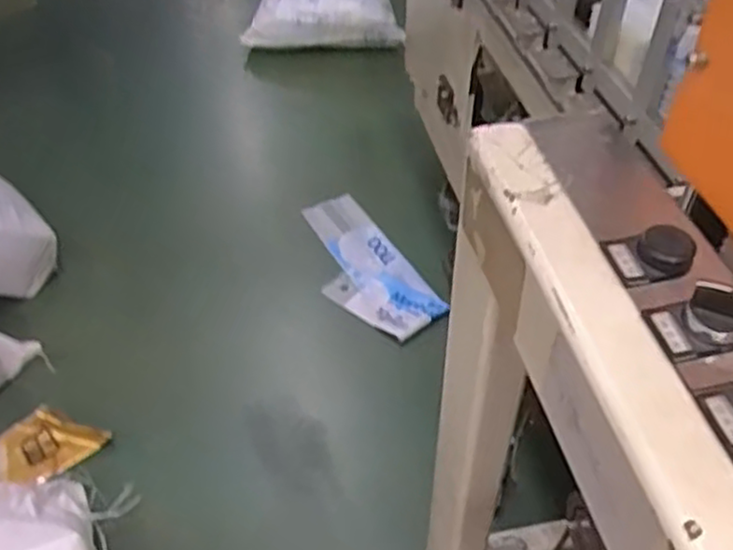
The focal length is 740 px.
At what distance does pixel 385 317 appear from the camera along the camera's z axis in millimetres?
1513

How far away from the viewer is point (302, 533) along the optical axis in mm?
1235

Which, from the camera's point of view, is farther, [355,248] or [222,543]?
[355,248]

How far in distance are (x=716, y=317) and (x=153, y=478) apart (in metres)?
1.068

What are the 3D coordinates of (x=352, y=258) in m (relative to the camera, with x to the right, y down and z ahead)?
(-0.031, -0.037, 1.632)

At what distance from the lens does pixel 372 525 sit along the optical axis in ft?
4.086

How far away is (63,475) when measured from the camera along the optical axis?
4.099 feet

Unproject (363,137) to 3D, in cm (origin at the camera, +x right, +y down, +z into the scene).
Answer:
(-0.7, -35.5, 190.4)

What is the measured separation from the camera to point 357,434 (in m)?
1.322

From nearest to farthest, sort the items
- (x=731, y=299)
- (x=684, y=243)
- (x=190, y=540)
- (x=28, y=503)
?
(x=731, y=299) → (x=684, y=243) → (x=28, y=503) → (x=190, y=540)

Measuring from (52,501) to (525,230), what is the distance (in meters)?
0.958

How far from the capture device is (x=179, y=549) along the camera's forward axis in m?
1.185

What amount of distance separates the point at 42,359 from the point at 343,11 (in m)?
1.336

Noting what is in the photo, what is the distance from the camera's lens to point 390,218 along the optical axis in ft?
6.628

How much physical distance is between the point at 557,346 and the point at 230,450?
999 mm

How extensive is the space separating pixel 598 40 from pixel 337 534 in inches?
34.09

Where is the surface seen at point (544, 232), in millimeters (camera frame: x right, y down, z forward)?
(98, -24, 406)

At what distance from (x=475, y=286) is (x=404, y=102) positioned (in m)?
2.003

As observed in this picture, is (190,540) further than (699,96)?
Yes

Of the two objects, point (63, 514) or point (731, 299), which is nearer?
point (731, 299)

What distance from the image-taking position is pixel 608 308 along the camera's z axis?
0.368 metres

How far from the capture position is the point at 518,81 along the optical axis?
1037 mm

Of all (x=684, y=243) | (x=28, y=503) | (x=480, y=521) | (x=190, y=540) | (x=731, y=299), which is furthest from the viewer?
(x=190, y=540)
